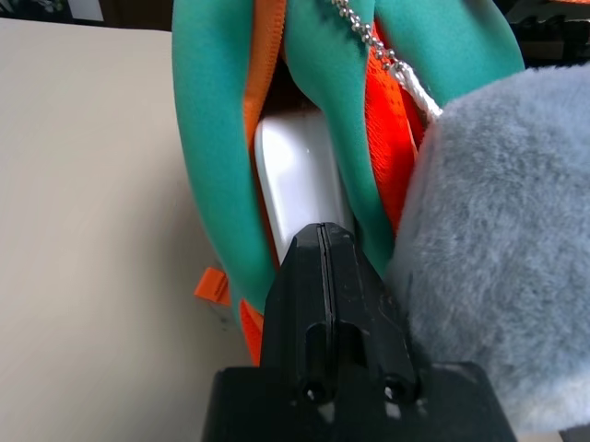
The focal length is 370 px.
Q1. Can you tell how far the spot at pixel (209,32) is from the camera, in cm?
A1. approximately 10.4 centimeters

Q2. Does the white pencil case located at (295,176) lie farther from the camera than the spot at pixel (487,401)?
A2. yes

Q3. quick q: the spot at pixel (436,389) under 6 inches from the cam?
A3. yes

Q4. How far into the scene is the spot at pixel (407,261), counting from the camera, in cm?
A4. approximately 8.7 centimeters

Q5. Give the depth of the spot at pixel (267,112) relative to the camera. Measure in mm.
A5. approximately 116 millimeters

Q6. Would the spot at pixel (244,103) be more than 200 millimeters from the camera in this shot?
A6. no

